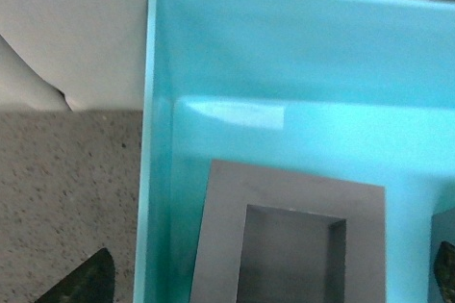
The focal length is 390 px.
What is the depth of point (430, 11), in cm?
20.6
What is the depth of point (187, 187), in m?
0.260
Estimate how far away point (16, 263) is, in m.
0.239
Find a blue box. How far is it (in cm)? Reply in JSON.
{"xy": [411, 97], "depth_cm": 29.2}
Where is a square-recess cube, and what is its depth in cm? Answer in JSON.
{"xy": [289, 294], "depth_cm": 17.7}
